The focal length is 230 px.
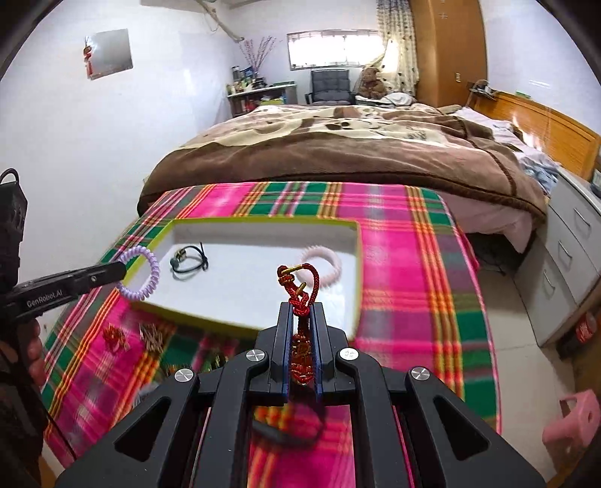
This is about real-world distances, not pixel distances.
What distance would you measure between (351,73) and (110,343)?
3041mm

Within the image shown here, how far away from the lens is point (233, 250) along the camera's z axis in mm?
300

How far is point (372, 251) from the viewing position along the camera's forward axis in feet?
0.90

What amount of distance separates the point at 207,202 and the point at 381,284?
1.154ft

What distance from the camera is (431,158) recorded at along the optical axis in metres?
0.64

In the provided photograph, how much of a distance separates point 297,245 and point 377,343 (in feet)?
0.51

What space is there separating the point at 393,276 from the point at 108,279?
0.29 meters

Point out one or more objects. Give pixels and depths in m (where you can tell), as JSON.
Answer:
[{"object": "red knotted cord charm", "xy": [298, 285]}, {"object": "pink coil bracelet", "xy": [334, 262]}, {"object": "plaid cloth", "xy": [409, 285], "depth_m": 0.228}, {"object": "shallow yellow-rimmed box", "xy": [358, 262], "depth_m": 0.230}, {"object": "purple coil bracelet", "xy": [141, 272]}, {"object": "black cord bracelet", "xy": [189, 259]}]

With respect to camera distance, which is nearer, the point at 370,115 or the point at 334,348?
the point at 334,348

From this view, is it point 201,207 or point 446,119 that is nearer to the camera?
point 201,207

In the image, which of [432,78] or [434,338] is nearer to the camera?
[434,338]

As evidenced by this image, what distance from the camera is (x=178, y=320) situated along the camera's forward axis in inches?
8.25

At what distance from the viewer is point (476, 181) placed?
22.10 inches

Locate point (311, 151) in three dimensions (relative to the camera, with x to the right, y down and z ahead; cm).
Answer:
(4.4, -34.1, 73.4)

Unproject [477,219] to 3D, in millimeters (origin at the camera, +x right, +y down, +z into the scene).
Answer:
(602, -109, 601)

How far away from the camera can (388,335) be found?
19.0 centimetres

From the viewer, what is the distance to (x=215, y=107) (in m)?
2.05

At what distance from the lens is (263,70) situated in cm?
223.6
